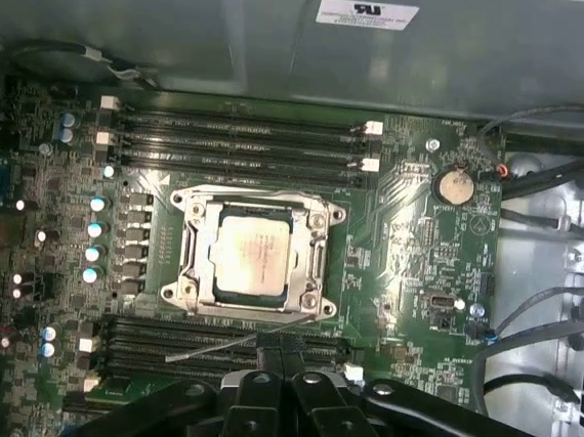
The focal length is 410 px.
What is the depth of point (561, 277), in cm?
25.6
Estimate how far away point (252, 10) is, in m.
0.139
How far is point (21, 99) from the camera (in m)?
0.245
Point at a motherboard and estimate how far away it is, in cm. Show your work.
Pixel: (193, 221)
Edges: (9, 257), (489, 296)
Size in pixels = √((489 − 9)² + (296 − 257)²) = 482 px
True size ≈ 28.9 cm
Depth = focal length × true size / size in pixels = 410 × 28.9 / 482 = 24.6 cm
